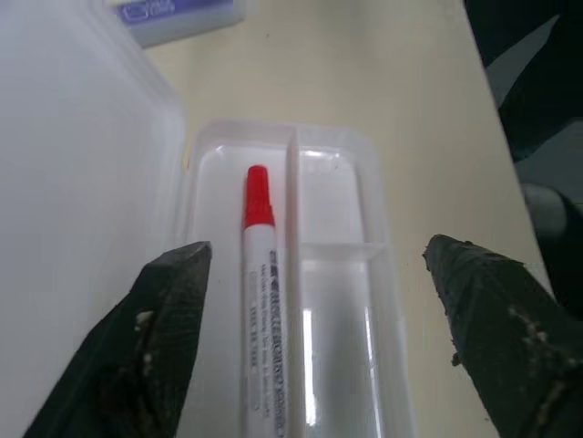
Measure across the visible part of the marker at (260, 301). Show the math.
Physical size: about 1.6 cm
Edges: (244, 302), (281, 301)
Apparent size = sqrt((281 - 244)^2 + (302 - 301)^2) = 37 px
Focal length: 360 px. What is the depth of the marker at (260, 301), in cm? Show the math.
Depth = focal length * physical size / apparent size = 360 * 1.6 / 37 = 15.6 cm
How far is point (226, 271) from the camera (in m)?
0.16
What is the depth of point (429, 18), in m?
0.26
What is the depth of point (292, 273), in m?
0.16
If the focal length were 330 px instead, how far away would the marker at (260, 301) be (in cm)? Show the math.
Depth = focal length * physical size / apparent size = 330 * 1.6 / 37 = 14.3 cm
